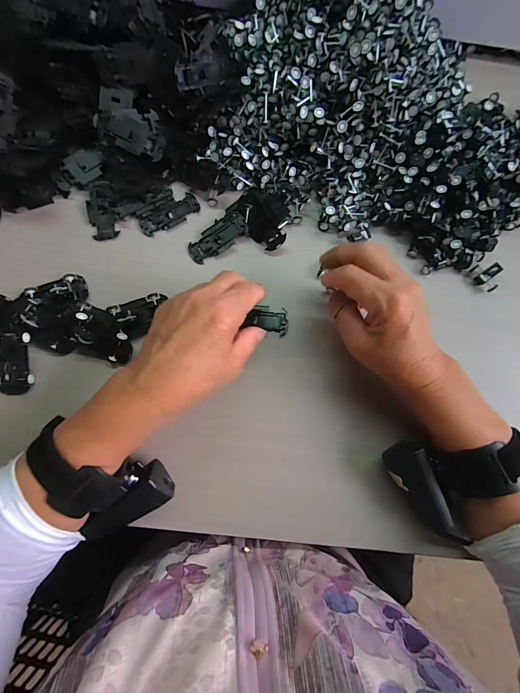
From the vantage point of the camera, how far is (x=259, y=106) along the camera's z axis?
1.019 feet

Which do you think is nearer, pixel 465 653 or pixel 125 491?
pixel 125 491

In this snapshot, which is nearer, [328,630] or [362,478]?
[328,630]

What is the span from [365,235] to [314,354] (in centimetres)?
13.7

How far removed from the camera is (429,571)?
39.49 inches

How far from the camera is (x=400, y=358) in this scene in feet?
0.792

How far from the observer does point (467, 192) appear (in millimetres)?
319

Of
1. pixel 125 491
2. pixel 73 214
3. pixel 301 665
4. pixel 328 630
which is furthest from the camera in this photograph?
pixel 73 214

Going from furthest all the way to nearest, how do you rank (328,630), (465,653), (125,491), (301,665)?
(465,653)
(125,491)
(328,630)
(301,665)

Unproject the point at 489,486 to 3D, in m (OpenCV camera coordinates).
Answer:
(0.173, 0.106, 0.238)

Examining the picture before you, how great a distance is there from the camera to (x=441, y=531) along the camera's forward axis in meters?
0.271

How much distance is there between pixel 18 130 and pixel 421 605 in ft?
4.764

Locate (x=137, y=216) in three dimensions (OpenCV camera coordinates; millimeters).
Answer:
(-129, -136, 330)

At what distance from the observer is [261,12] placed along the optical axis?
12.43 inches

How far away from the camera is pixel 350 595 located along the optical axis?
0.229m

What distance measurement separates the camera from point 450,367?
9.94 inches

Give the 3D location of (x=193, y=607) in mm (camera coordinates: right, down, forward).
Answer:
(-44, 173, 209)

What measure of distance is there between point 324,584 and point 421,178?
384 millimetres

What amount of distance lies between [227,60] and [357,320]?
310 mm

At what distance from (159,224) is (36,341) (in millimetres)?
164

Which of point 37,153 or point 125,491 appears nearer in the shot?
point 125,491

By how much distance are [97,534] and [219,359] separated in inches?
6.90

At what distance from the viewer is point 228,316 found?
0.222m
